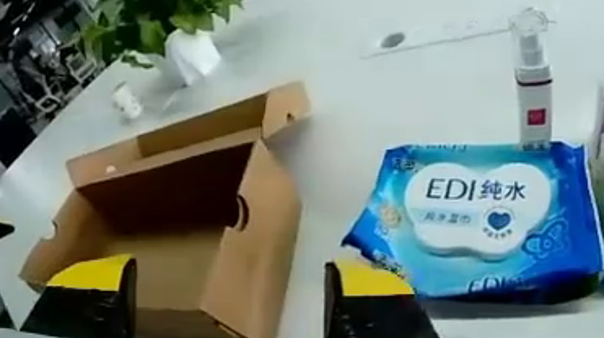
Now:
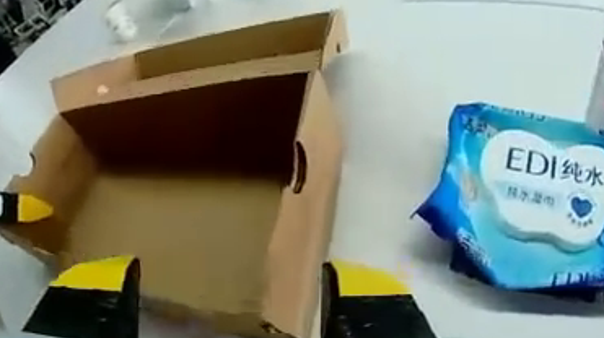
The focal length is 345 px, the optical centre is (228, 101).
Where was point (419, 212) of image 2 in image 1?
[346, 241]
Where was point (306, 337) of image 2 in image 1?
out of view
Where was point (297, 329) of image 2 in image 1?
[252, 335]
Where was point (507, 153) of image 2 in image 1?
[428, 184]
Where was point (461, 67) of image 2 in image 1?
[408, 112]
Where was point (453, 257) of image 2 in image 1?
hidden
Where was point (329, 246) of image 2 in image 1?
[288, 276]
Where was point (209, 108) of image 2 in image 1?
[189, 175]
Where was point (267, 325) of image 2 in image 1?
[214, 325]
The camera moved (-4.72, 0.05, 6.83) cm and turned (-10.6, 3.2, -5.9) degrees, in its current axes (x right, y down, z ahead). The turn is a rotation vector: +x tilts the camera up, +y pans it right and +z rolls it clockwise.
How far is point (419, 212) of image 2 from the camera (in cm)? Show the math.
Match in image 1: (346, 241)
Lens distortion: too large to triangulate
Depth ≈ 16.5 cm
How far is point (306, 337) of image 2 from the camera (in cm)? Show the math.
Match in image 1: out of view, so can't triangulate
Depth ≈ 16.0 cm
